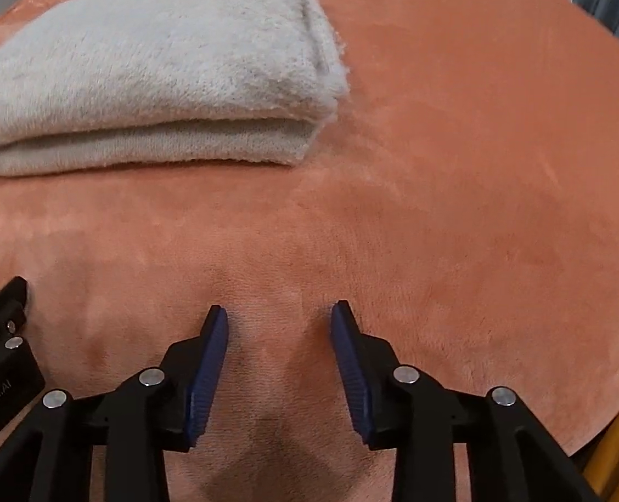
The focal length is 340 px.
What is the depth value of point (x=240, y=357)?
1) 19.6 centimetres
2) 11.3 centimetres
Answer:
2) 11.3 centimetres
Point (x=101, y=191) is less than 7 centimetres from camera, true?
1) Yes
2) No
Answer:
2) No
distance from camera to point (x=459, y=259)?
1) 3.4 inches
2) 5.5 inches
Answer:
2) 5.5 inches
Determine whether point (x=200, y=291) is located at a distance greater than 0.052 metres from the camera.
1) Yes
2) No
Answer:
1) Yes
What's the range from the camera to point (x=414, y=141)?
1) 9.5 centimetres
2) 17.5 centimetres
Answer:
2) 17.5 centimetres
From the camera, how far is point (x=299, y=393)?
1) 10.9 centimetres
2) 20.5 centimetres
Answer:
1) 10.9 centimetres
